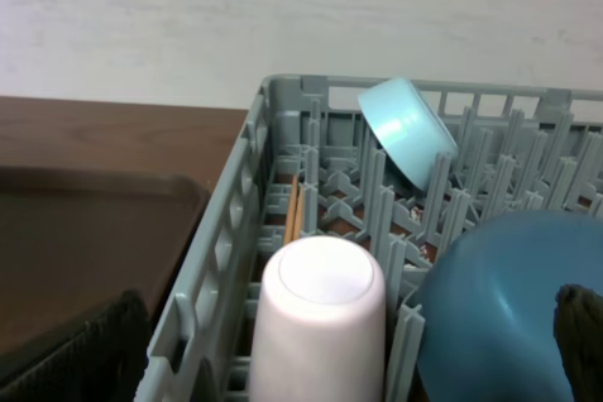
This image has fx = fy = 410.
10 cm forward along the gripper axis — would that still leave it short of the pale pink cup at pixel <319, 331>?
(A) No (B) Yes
(A) No
